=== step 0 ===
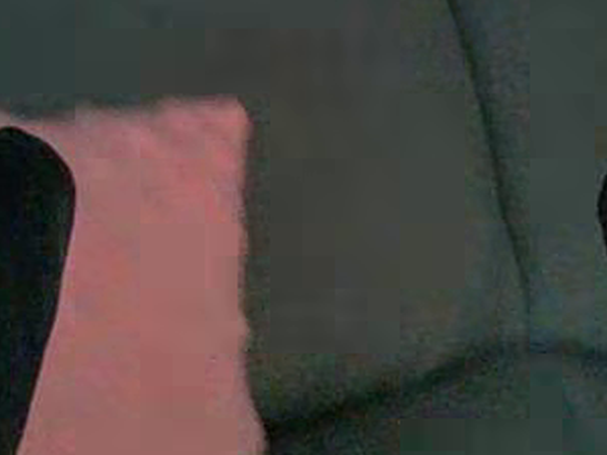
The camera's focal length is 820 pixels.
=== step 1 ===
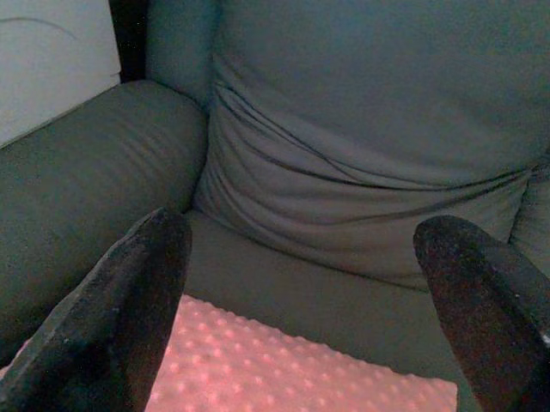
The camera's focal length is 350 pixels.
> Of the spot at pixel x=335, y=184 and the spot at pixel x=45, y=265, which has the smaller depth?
The spot at pixel x=45, y=265 is nearer.
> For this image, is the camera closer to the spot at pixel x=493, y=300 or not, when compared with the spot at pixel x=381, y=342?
yes
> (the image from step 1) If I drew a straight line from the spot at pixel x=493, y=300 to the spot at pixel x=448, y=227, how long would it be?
My estimate is 2.5 cm.
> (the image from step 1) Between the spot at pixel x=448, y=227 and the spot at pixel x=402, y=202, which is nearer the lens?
Closer: the spot at pixel x=448, y=227
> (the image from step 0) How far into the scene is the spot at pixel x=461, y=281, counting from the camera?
It's roughly 31.8 cm from the lens.
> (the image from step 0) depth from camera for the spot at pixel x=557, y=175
Estimated at 35.6 cm.
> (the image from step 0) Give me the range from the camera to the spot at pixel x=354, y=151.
32.1 cm from the camera.
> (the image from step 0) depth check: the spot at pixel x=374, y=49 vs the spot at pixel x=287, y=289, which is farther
The spot at pixel x=374, y=49 sits farther back.
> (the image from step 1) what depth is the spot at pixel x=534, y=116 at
I'd say 39.9 cm.
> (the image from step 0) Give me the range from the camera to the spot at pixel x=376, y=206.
The camera is 31.6 cm from the spot at pixel x=376, y=206.
